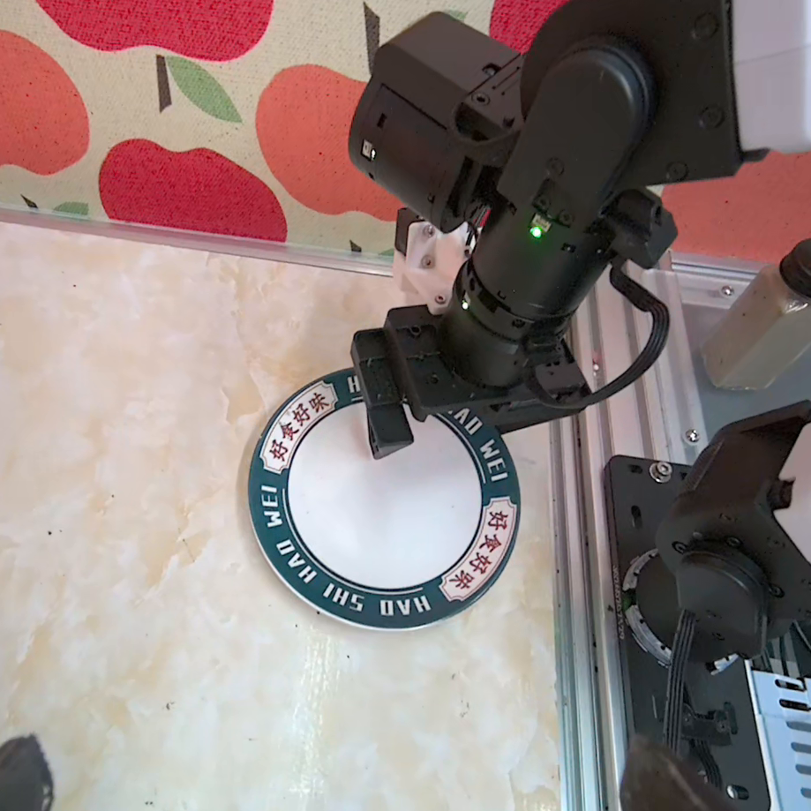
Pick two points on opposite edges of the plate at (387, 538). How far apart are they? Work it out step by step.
Physical span ≈ 17.9 cm
Opposite edges: (252, 462), (511, 551)
Span in pixels = √((511 - 252)² + (551 - 462)²) = 274 px
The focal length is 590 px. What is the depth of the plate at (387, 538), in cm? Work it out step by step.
Distance from the camera = focal length × physical span / span in pixels = 590 × 17.9 / 274 = 38.5 cm
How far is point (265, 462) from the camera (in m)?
0.403
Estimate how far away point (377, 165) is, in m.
0.262
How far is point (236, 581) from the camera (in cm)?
37.9
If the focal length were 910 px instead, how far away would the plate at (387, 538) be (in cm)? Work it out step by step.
Distance from the camera = focal length × physical span / span in pixels = 910 × 17.9 / 274 = 59.4 cm
